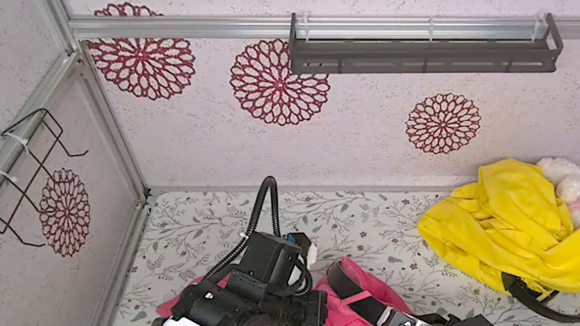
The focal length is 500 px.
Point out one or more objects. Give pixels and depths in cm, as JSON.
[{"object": "white pink plush toy", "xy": [574, 184], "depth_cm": 102.5}]
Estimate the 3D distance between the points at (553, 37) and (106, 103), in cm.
90.0
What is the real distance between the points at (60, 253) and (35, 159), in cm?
21.3
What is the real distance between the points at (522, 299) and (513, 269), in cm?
7.2
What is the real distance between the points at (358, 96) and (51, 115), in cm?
57.8
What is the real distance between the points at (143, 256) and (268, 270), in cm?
64.2
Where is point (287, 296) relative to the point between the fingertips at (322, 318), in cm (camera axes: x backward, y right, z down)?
12.5, -3.8, -4.9
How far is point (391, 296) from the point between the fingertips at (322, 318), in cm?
20.8
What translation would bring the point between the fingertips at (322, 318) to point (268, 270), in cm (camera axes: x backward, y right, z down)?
20.0, -5.0, -8.7
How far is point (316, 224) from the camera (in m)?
1.17
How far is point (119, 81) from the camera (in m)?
1.04
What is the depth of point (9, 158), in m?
0.77
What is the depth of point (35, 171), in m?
0.81
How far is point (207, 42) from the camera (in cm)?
98.0
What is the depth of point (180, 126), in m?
1.13
